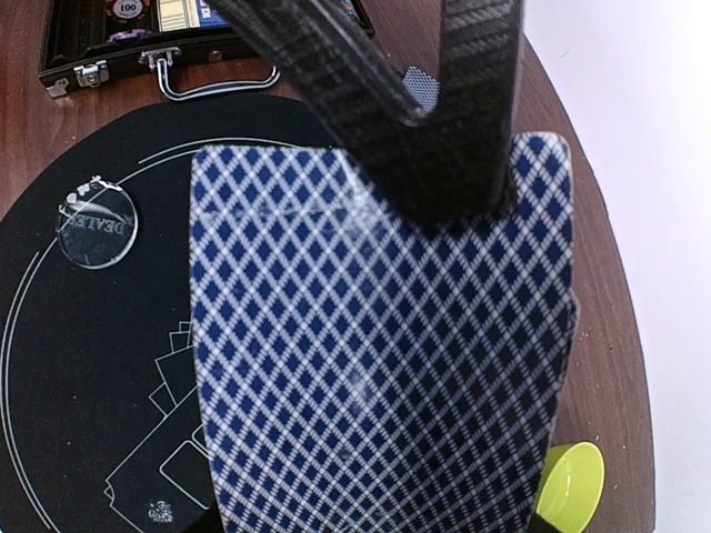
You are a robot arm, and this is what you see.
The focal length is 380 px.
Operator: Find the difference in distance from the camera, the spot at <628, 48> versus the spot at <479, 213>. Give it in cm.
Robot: 31.3 cm
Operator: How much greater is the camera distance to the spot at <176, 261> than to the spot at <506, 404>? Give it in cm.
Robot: 18.5 cm
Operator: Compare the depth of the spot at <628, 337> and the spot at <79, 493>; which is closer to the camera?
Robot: the spot at <79, 493>
